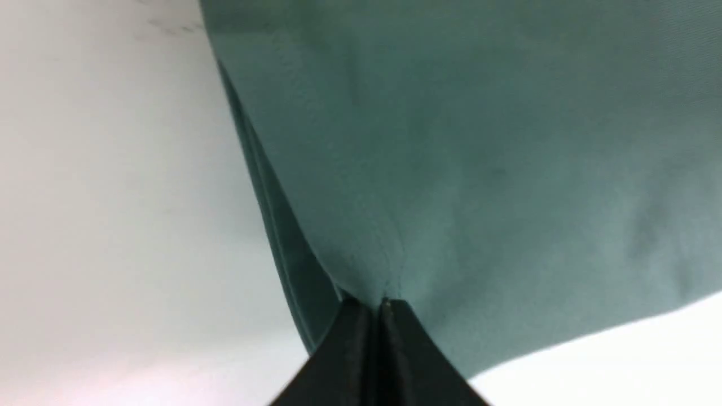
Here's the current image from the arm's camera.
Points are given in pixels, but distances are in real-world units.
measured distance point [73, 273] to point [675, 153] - 21.0 cm.
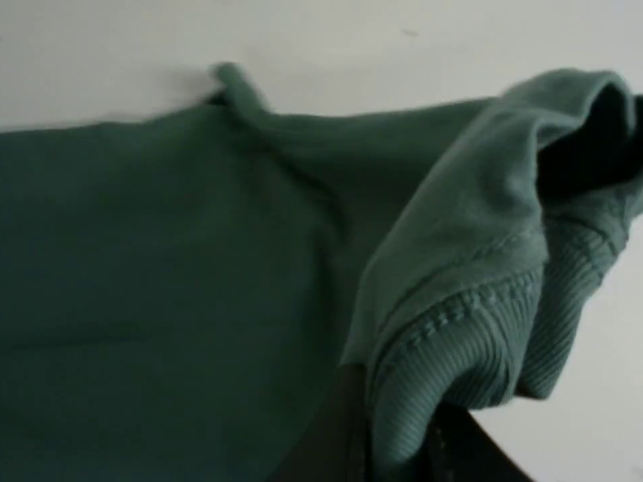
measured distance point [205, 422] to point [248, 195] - 11.5 cm.
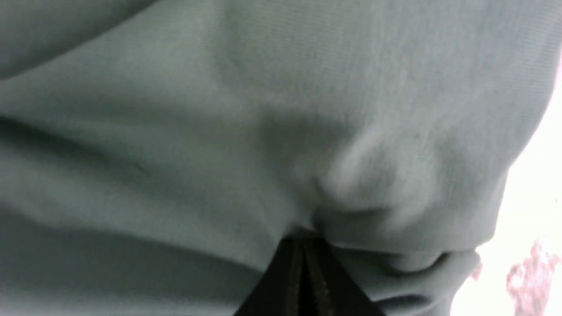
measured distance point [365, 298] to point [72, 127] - 9.0 cm.
